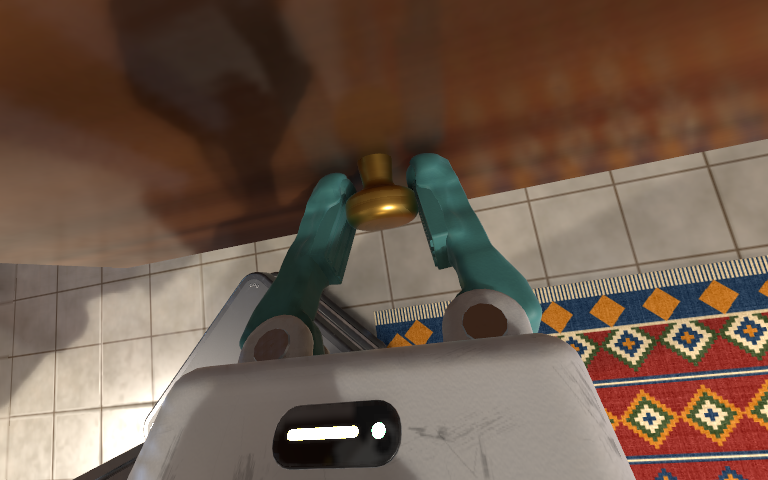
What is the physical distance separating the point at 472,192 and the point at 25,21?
16.5cm

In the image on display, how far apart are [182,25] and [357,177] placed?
79 mm

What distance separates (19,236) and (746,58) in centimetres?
26.8

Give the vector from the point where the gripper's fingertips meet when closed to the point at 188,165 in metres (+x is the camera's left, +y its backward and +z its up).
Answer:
(0.061, 0.027, 0.002)

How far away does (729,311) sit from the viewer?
66.0 cm

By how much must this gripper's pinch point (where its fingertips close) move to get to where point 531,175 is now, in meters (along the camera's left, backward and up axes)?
(-0.077, -0.037, 0.013)

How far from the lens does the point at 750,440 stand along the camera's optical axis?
0.62 m

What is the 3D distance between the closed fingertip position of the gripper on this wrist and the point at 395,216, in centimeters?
2.6

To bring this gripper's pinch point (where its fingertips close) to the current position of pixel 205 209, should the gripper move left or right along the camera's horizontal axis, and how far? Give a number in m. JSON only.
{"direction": "left", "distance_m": 0.079}

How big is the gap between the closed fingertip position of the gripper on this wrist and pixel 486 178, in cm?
6.1

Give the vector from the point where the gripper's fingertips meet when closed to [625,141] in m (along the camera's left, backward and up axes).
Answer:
(-0.104, -0.009, 0.022)

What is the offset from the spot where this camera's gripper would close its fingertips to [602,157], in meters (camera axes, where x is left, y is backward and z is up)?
(-0.106, -0.026, 0.019)

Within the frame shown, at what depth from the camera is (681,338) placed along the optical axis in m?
0.67

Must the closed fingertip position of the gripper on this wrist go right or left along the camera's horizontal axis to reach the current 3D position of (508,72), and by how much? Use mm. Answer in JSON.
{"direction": "right", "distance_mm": 30}

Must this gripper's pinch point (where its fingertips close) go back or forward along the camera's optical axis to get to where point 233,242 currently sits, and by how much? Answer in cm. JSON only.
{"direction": "forward", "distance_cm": 8.3}

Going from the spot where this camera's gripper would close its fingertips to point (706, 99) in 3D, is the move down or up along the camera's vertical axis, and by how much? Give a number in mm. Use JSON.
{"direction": "up", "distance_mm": 27}

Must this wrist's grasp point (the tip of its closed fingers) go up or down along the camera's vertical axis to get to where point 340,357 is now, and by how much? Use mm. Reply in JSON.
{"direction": "down", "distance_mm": 41}

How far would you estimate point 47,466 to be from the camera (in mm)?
983

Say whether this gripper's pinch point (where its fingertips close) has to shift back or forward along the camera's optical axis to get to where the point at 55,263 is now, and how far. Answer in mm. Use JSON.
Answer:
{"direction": "forward", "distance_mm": 66}

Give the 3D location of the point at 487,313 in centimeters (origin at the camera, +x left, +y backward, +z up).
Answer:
(-2.2, -6.5, -1.6)
